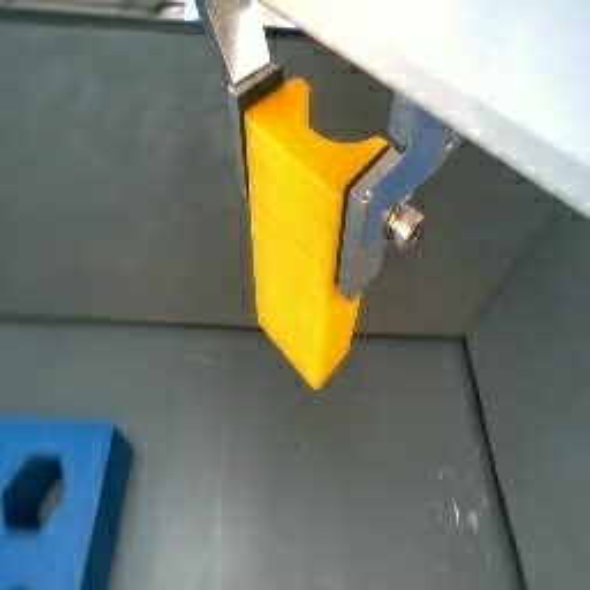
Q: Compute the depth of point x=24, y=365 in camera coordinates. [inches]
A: 13.7
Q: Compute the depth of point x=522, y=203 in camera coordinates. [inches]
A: 14.0
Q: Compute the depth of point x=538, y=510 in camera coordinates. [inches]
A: 11.6
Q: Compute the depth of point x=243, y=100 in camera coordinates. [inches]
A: 4.9
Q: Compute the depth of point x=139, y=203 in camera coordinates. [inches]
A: 13.5
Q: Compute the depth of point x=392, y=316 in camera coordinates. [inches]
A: 14.8
